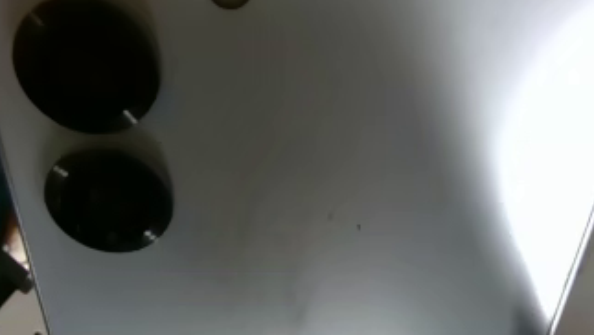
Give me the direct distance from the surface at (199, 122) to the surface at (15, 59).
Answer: A straight line from the surface at (199, 122) to the surface at (15, 59) would be 2.0 centimeters long.
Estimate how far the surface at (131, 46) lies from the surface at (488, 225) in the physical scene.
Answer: distance from the surface at (488, 225) to the surface at (131, 46) is roughly 4.8 centimeters
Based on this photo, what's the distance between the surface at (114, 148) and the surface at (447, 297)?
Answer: In the real scene, the surface at (114, 148) and the surface at (447, 297) are separated by 4.8 centimeters, point to point.
